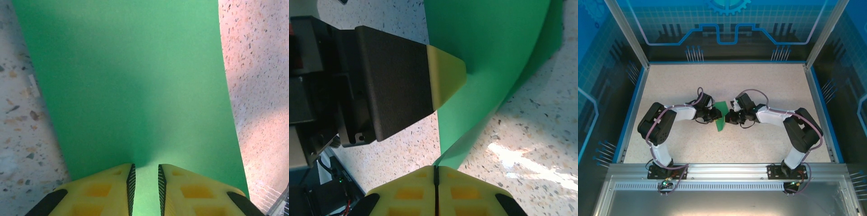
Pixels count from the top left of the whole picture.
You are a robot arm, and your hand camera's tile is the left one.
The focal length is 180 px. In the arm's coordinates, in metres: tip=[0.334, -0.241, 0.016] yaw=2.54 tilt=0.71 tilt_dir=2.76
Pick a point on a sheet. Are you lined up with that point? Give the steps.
Sheet: pixel (135, 90)
Where the gripper would land, going straight down: (142, 168)
Gap right in the image ≈ -0.003 m
Gap up in the image ≈ 0.043 m
Image right, in the arm's axes = (cos(yaw), sin(yaw)) = (cos(2.54), sin(2.54)) = (-0.824, 0.566)
Image up, in the arm's axes = (-sin(yaw), cos(yaw)) = (-0.566, -0.824)
Move = gap right × image right + gap up × image up = -0.003 × (-0.824, 0.566) + 0.043 × (-0.566, -0.824) = (-0.022, -0.037) m
Goal = tip + move = (0.334, -0.241) + (-0.022, -0.037) = (0.312, -0.278) m
Distance to move = √((-0.022)² + (-0.037)²) = 0.043 m
Lined up (within 0.02 m)? 0.043 ≥ 0.02, so no
